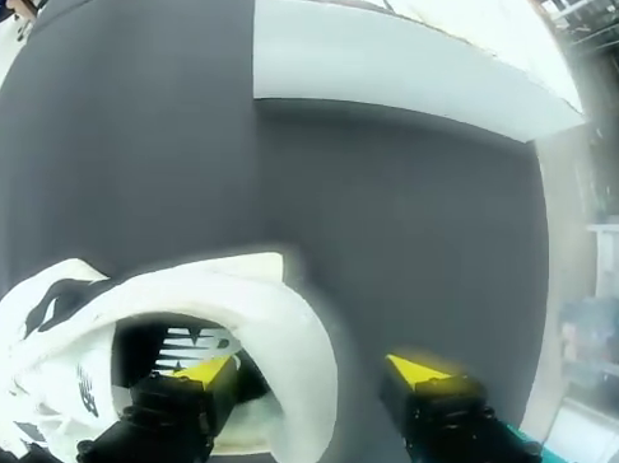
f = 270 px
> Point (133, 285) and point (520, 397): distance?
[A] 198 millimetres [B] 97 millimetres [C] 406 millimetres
[C]
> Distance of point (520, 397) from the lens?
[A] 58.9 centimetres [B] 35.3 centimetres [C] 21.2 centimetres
[C]
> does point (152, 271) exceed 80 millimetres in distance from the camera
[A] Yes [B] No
[A]
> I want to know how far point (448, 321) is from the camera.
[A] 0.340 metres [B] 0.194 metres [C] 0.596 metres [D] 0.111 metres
[B]
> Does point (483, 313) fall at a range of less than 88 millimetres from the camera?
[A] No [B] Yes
[A]
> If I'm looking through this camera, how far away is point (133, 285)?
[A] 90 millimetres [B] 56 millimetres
[A]
